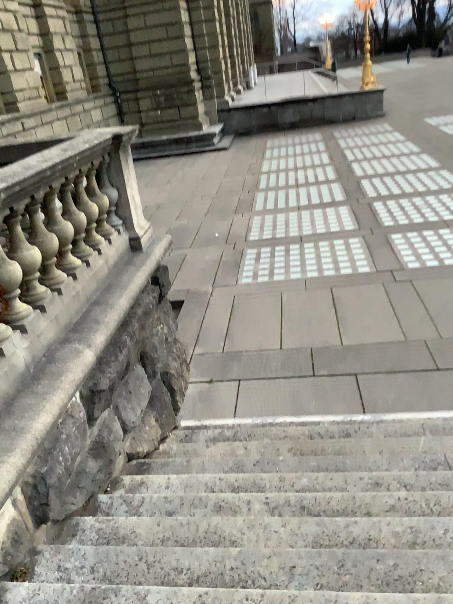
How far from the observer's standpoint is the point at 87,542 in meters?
2.59

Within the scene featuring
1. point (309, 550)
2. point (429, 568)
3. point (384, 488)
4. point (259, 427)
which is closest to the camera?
point (429, 568)

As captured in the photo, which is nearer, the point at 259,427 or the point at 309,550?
the point at 309,550

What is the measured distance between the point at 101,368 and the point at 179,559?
148 cm

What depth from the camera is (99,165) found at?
4.37 m

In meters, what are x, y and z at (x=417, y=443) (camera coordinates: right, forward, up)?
(1.45, 3.77, -1.12)

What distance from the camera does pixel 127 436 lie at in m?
3.97

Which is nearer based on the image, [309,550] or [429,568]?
[429,568]

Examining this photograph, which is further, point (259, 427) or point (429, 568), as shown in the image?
point (259, 427)

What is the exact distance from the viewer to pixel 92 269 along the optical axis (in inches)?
154

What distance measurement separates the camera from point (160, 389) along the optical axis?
4703mm

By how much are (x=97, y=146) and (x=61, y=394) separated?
205 centimetres

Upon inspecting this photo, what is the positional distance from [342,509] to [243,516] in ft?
1.81

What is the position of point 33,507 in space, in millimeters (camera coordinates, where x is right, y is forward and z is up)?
(-985, 2559, -1084)

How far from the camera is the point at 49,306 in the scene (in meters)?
3.23

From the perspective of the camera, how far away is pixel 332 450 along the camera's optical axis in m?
3.82

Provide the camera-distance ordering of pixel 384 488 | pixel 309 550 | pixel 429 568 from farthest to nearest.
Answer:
pixel 384 488 → pixel 309 550 → pixel 429 568

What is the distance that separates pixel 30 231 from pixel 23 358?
822mm

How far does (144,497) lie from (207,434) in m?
1.39

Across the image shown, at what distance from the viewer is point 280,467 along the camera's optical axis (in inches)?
140

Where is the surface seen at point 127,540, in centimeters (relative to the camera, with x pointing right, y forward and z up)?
(-51, 260, -127)

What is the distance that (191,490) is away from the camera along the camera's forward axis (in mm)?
3236

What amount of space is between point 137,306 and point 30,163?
4.73 ft
